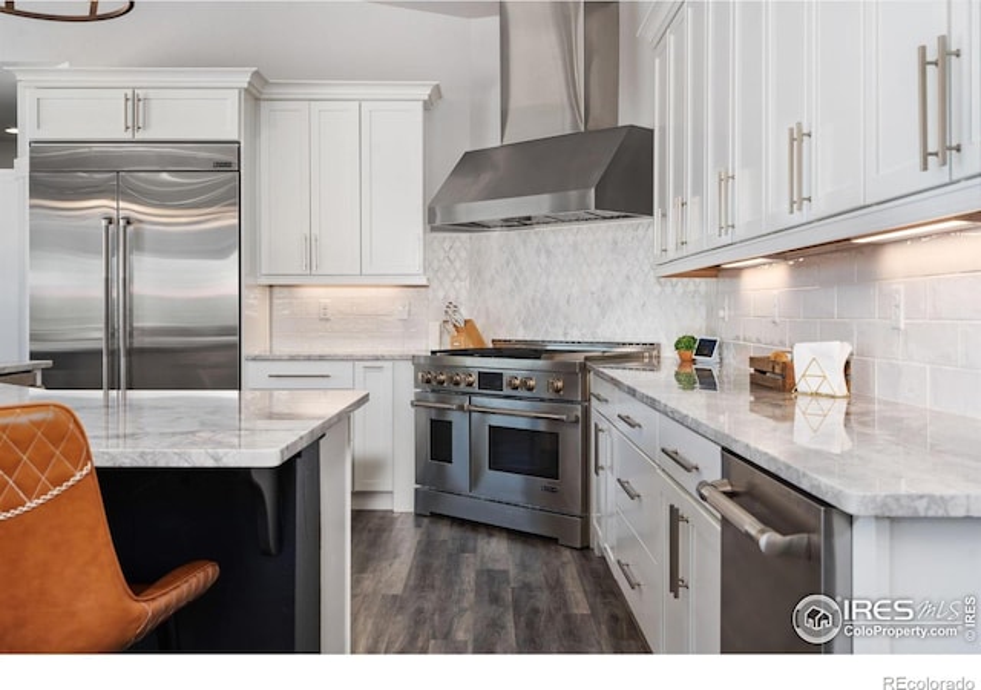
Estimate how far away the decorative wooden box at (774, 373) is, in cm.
262.7
